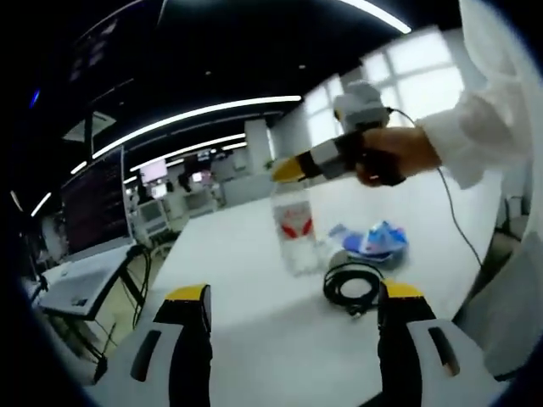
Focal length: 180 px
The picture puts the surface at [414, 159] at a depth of seventeen centimetres.
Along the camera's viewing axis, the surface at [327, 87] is three hundred thirty-eight centimetres out.
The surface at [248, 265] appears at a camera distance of forty-four centimetres.
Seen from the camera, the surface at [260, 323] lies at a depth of twenty-five centimetres.
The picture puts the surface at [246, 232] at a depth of sixty-seven centimetres.
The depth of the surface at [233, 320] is twenty-six centimetres.
